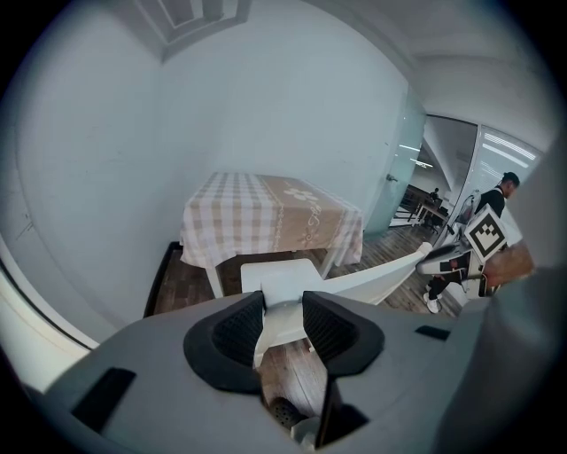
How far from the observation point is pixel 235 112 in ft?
2.430

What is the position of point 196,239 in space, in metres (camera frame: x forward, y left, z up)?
(0.414, 0.308, -0.046)

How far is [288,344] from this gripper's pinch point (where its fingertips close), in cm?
86.6

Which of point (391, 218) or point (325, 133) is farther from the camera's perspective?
point (391, 218)

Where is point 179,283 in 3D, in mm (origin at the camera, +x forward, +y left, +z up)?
(833, 818, -441)

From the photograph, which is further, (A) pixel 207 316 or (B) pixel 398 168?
(B) pixel 398 168

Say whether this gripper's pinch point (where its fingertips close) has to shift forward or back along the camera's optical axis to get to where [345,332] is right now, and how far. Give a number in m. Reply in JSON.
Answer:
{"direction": "back", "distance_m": 0.047}

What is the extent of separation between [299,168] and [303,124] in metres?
0.378

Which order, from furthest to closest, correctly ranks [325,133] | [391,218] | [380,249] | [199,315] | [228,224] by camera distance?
[391,218]
[380,249]
[325,133]
[228,224]
[199,315]

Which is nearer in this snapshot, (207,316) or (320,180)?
(207,316)

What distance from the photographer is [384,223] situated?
194.4 centimetres

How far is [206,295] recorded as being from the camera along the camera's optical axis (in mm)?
828

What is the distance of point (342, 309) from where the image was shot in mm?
77

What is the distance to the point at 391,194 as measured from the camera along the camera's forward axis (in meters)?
1.643

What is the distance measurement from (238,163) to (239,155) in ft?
0.200

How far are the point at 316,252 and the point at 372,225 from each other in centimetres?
106.9

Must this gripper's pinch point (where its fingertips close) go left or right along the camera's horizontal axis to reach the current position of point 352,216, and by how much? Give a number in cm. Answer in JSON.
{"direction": "right", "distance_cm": 33.7}

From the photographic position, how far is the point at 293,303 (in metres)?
0.113

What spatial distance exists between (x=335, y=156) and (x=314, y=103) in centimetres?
52.6

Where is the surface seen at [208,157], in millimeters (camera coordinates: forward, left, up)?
(839, 559, 508)

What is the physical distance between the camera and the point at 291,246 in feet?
2.022

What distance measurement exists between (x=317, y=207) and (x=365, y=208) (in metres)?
1.526

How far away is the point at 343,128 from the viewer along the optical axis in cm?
105.2

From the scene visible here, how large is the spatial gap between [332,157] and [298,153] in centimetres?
37.7

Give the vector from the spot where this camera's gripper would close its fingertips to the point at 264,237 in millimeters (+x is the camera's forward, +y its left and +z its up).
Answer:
(433, 92, 10)

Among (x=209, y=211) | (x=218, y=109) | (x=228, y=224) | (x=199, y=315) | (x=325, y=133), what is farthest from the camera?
(x=325, y=133)

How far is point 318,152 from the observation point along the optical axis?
1108 mm
